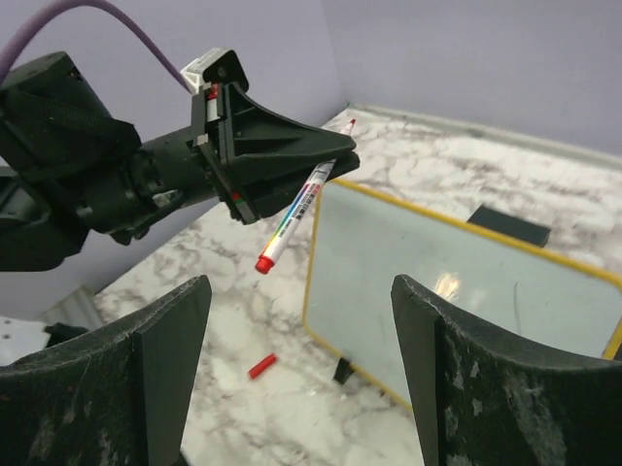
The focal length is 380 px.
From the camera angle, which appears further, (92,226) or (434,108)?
(434,108)

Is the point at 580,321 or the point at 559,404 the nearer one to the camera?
the point at 559,404

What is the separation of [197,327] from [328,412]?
35.5 centimetres

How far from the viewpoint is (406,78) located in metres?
0.810

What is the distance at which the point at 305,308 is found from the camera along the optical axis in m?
0.494

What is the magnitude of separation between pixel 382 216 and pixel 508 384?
32.2cm

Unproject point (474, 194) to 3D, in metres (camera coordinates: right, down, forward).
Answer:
(0.263, -0.067, 0.621)

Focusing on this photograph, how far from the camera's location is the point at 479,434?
0.252 feet

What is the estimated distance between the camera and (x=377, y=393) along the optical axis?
1.441 ft

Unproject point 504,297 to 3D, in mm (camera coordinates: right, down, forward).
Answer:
(153, 50, 304)

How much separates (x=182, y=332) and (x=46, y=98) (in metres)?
0.196

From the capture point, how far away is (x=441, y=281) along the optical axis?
13.64 inches

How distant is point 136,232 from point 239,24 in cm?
59.0

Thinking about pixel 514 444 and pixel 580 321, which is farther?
pixel 580 321

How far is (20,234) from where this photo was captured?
269 millimetres

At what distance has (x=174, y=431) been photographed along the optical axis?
0.107 m

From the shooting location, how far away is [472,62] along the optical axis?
2.234ft

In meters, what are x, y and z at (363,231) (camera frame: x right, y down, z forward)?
(0.053, -0.005, 0.404)

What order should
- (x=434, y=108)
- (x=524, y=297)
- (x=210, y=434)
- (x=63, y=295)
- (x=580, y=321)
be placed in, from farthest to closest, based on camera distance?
(x=434, y=108)
(x=63, y=295)
(x=210, y=434)
(x=524, y=297)
(x=580, y=321)

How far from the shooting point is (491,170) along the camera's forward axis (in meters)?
0.652

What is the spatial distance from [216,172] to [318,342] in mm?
324

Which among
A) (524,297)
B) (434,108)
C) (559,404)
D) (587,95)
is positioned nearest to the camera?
(559,404)
